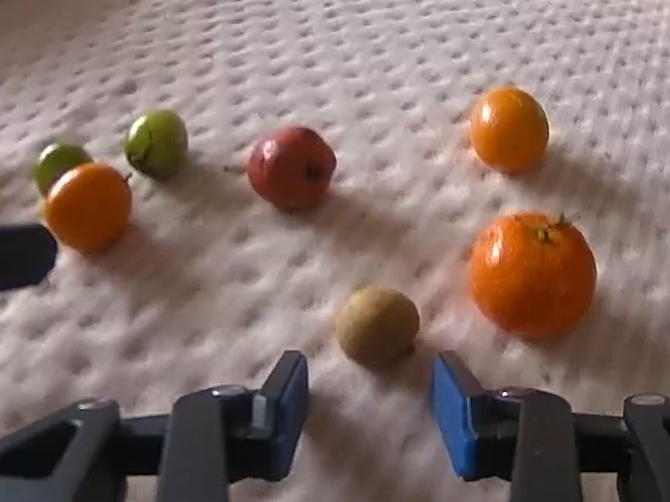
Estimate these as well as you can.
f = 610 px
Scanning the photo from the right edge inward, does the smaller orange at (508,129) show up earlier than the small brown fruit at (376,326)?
Yes
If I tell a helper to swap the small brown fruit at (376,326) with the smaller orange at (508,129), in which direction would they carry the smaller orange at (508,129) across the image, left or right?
Left
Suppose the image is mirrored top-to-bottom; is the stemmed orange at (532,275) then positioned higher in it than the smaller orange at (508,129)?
Yes
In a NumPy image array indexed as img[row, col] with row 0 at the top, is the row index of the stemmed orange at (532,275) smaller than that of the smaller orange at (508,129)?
No
